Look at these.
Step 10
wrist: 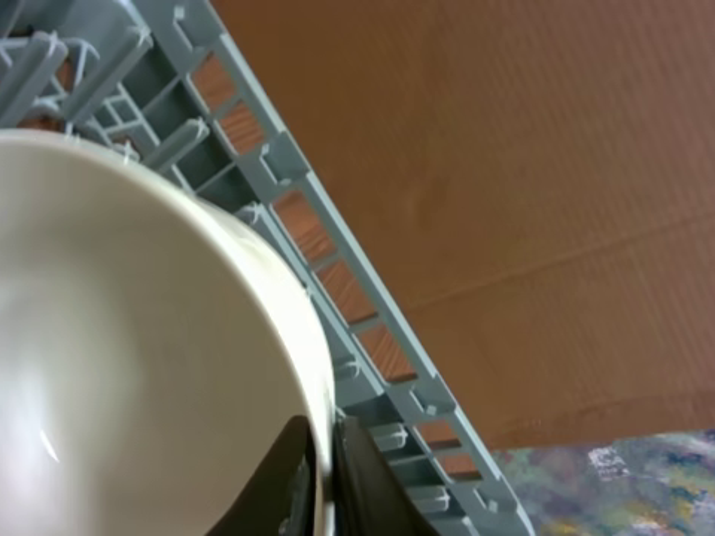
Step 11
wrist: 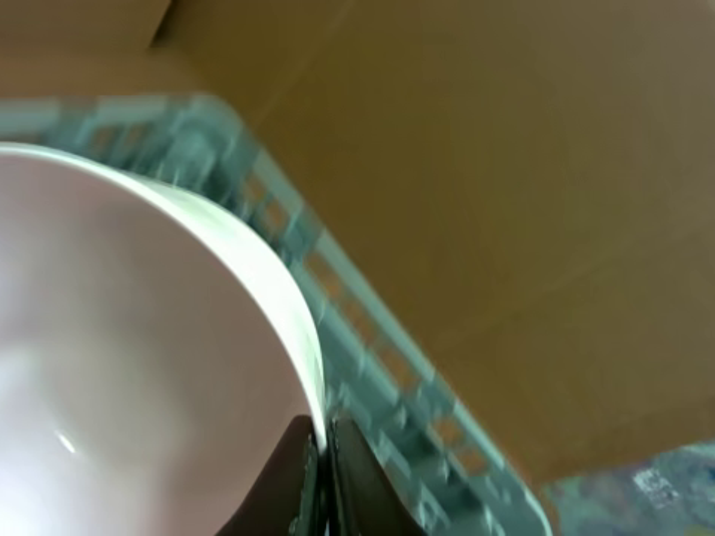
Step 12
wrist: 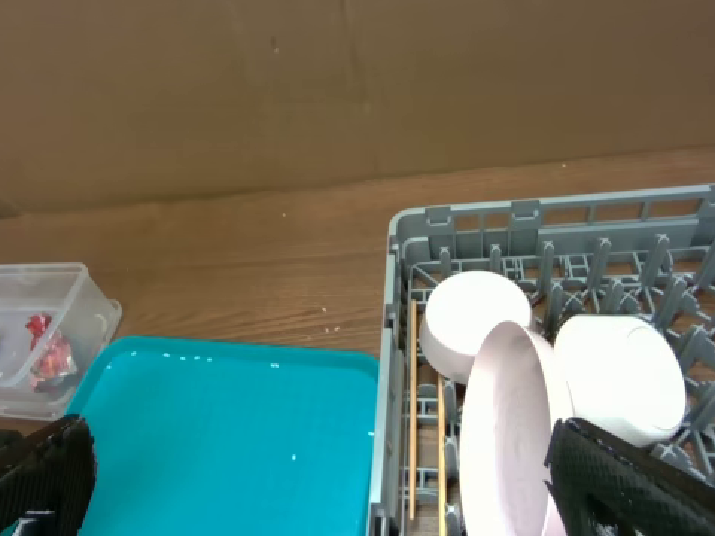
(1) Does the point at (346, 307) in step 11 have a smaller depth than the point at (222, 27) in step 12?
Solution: yep
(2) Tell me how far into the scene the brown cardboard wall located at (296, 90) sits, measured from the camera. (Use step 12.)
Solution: 26.5 in
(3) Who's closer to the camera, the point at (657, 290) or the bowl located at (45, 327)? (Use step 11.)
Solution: the bowl located at (45, 327)
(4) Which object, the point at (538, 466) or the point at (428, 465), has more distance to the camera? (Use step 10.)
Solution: the point at (538, 466)
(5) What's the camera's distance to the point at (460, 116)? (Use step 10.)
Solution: 16.7 in
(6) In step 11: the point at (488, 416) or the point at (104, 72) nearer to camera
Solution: the point at (104, 72)
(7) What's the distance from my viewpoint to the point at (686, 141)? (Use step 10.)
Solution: 15.0 in
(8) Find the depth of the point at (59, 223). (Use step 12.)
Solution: 35.2 in
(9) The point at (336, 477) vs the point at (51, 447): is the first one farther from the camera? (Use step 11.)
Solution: nope
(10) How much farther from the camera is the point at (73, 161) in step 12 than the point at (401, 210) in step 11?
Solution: 9.4 in
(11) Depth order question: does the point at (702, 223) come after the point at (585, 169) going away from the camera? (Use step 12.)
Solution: nope
